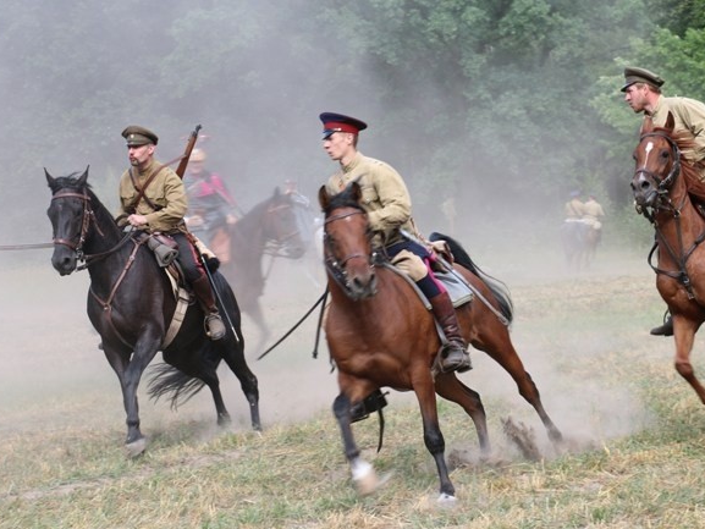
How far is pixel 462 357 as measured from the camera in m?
14.8

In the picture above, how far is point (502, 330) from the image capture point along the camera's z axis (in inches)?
671

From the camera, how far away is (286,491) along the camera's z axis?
14.6m

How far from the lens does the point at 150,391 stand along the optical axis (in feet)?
70.5

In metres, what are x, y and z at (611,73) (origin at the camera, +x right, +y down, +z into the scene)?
(8.29, -6.10, 69.92)

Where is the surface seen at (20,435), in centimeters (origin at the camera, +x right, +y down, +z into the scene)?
(-331, 171, 2177)

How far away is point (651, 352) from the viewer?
25.9 meters

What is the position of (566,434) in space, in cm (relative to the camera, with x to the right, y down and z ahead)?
(167, 133, 1710)

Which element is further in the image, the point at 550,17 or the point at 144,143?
the point at 550,17

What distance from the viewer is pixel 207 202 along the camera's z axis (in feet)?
99.7

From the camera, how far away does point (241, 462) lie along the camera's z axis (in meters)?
16.7

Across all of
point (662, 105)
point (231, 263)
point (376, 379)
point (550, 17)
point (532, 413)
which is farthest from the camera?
point (550, 17)

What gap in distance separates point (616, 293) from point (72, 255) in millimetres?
22895

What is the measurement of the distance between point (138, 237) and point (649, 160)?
5664 mm

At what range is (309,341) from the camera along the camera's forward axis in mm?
33685

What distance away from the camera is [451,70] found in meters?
76.6

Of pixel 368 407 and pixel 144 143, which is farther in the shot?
pixel 144 143

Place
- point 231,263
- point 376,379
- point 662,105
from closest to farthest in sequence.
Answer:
point 376,379
point 662,105
point 231,263

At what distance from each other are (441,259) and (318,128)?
191 ft

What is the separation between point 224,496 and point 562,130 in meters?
59.8

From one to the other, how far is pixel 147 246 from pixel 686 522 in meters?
8.79

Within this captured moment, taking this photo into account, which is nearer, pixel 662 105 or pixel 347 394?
pixel 347 394

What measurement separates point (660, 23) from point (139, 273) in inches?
1999
